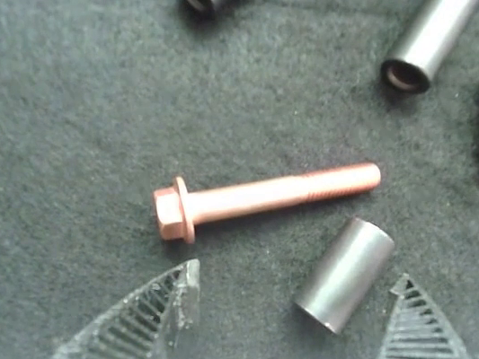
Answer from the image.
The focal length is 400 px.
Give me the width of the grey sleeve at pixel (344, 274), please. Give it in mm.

The grey sleeve at pixel (344, 274) is approximately 19 millimeters in width.

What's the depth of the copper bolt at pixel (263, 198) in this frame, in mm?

From the lens, the copper bolt at pixel (263, 198) is about 147 millimeters away.

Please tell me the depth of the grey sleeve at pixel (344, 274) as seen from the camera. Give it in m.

Looking through the camera, the grey sleeve at pixel (344, 274) is about 0.137 meters away.

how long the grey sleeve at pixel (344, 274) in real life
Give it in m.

Tip to tip, the grey sleeve at pixel (344, 274) measures about 0.039 meters.

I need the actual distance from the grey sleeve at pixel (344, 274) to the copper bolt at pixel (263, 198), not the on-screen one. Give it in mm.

The grey sleeve at pixel (344, 274) and the copper bolt at pixel (263, 198) are 39 millimeters apart.

